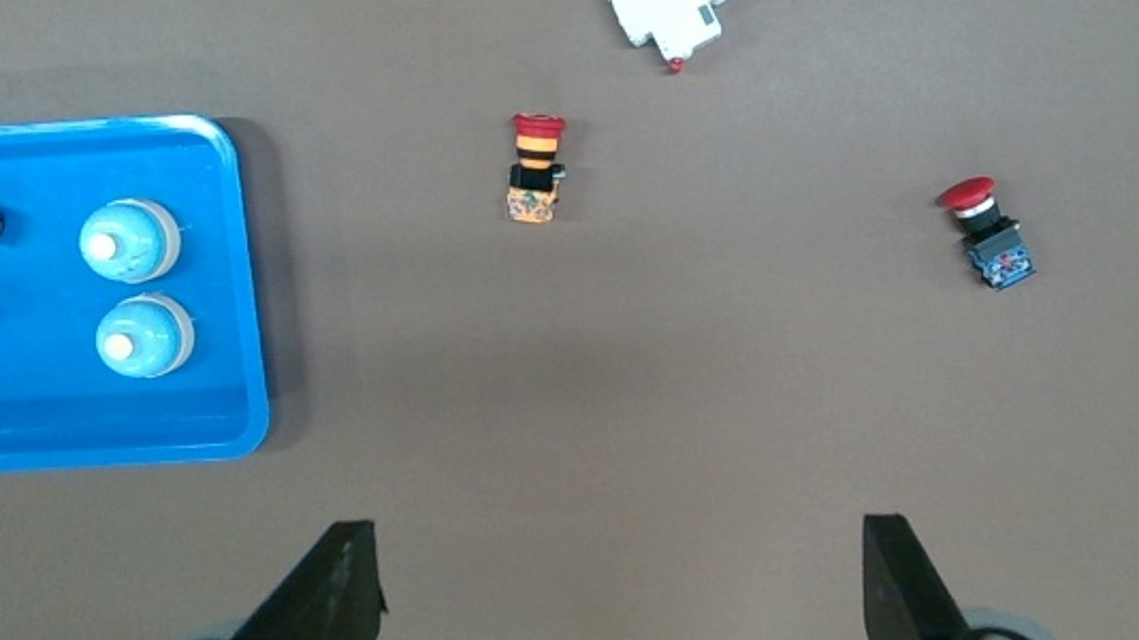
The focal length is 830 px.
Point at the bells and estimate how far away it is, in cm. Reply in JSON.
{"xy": [129, 240], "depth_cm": 59.8}
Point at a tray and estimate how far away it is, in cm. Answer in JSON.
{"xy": [116, 442], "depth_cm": 63.3}
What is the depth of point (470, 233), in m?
0.63
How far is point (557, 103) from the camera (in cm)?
61.6
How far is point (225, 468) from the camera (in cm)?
65.9
